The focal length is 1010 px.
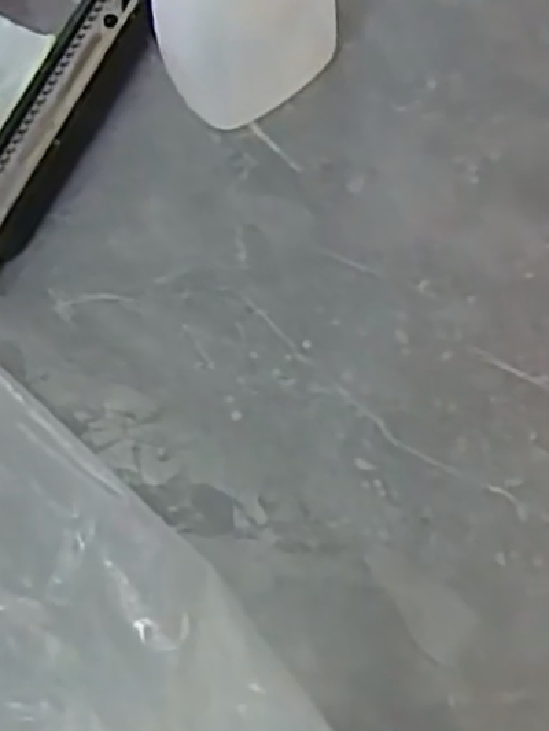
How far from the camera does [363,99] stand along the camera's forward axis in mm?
208

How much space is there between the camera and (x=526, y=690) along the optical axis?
0.533 feet

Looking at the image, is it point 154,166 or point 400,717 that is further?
point 154,166

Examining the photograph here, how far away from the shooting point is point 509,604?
168 millimetres

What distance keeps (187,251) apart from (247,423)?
0.127 feet

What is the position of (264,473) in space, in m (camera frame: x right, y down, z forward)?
(-0.002, 0.019, 0.181)

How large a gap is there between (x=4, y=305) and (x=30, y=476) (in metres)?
0.04

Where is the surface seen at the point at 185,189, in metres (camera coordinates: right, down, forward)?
(-0.018, -0.036, 0.205)

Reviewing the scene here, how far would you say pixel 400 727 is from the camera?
16.2 centimetres

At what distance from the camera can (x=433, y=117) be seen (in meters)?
0.20

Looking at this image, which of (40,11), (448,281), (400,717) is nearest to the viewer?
(400,717)

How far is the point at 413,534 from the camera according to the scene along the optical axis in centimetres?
17.4

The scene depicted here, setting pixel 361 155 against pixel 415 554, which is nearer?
pixel 415 554

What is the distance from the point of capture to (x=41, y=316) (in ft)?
0.65

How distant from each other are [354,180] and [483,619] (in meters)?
0.09

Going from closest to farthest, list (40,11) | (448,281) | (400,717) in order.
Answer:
(400,717) → (448,281) → (40,11)

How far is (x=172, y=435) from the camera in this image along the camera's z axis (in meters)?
0.18

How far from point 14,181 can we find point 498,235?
0.316 ft

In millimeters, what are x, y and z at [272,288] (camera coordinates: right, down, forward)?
(0, -15, 195)

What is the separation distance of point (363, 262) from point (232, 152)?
37 millimetres

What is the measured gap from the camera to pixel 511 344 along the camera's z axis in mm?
185
